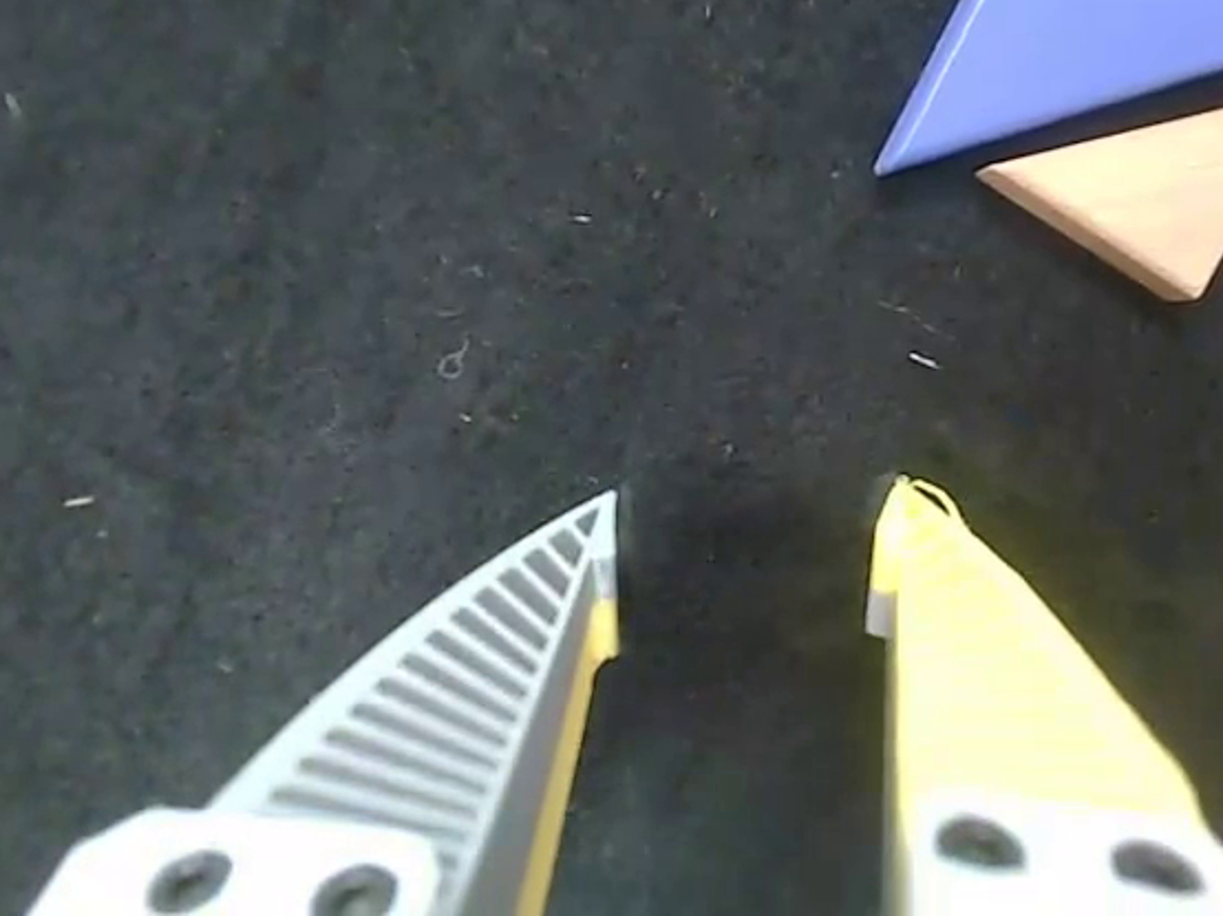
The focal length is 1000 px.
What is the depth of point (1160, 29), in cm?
13.8
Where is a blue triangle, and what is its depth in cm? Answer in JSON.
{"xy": [1093, 9], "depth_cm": 13.8}
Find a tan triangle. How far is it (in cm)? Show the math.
Position in the image: (1160, 186)
Edges: (1146, 126), (1189, 301)
Apparent size = sqrt((1189 - 1146)**2 + (301 - 126)**2) = 180 px
Real size ~ 2.5 cm
Distance = focal length * real size / apparent size = 1000 * 2.5 / 180 = 13.9 cm
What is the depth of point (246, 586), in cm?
13.7
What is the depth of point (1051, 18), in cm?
13.7
